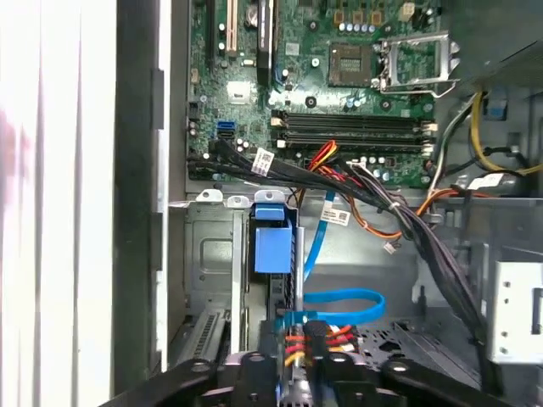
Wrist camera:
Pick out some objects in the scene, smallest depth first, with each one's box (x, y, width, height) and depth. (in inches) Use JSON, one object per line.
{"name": "blue plastic latch", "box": [255, 204, 30, 17], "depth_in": 7.5}
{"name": "silver metal bracket", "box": [255, 190, 31, 14], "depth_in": 7.6}
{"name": "silver metal bracket", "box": [226, 196, 26, 13], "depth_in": 7.6}
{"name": "silver metal bracket", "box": [195, 189, 28, 14], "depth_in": 7.7}
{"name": "blue plastic latch", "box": [255, 220, 38, 54], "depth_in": 7.7}
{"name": "blue flat cable", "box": [276, 288, 110, 43], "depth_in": 8.7}
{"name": "black cable bundle", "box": [189, 140, 314, 256], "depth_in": 9.3}
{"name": "blue flat cable", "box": [304, 192, 31, 89], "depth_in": 11.8}
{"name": "silver metal bracket", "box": [423, 213, 22, 12], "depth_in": 12.3}
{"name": "yellow cable", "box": [471, 92, 72, 83], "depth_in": 12.6}
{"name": "black memory slot", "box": [277, 132, 154, 21], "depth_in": 12.7}
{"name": "black memory slot", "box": [276, 112, 145, 23], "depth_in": 12.9}
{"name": "black memory slot", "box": [205, 0, 11, 70], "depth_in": 12.9}
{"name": "green motherboard", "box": [187, 0, 252, 188], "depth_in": 13.0}
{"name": "silver metal bracket", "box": [372, 31, 88, 67], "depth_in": 13.1}

